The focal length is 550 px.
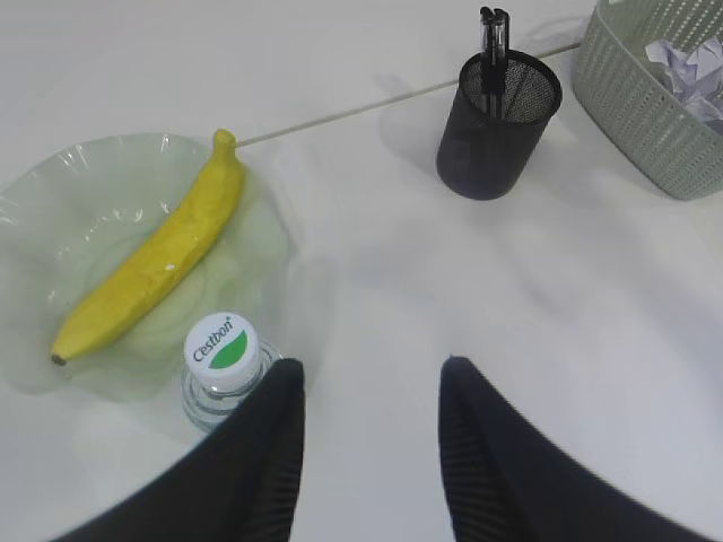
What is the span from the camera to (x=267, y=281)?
43.8 cm

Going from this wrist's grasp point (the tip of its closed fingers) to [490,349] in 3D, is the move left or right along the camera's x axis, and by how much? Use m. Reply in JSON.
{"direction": "right", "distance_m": 0.099}

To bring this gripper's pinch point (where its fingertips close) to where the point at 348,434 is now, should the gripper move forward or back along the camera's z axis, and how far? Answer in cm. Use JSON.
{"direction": "forward", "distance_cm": 27.6}

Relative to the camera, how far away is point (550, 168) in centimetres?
53.2

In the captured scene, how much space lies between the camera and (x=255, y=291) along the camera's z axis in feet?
1.40

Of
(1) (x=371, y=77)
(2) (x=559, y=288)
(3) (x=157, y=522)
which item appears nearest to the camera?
(3) (x=157, y=522)

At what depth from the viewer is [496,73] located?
45.3 centimetres

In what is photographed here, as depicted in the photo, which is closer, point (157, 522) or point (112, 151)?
point (157, 522)

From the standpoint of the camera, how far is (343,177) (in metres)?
0.51

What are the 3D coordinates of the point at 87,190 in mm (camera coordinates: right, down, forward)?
(-214, -49, 436)

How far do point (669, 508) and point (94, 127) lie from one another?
0.55 m

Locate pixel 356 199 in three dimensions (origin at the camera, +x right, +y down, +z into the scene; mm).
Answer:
(-5, -48, 496)

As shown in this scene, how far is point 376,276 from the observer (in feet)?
1.51

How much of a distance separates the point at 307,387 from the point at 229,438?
333 mm

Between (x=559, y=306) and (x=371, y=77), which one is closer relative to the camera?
(x=559, y=306)

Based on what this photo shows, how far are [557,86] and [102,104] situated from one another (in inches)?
15.85

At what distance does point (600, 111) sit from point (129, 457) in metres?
0.50

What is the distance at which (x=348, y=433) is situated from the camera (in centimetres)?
39.7

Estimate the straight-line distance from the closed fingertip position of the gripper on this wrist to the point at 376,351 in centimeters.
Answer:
31.1

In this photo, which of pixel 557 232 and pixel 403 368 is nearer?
pixel 403 368

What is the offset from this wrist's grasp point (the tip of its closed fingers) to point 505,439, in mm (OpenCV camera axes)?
(19, -3, -36)

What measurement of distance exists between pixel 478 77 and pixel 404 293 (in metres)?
0.19

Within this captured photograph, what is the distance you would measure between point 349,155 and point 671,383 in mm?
328

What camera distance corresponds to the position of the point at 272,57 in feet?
1.87

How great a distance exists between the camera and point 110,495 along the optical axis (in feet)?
1.20

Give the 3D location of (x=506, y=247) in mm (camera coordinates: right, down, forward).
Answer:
(126, -5, 485)

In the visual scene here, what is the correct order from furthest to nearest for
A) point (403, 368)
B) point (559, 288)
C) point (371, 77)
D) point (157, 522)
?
point (371, 77) > point (559, 288) > point (403, 368) > point (157, 522)
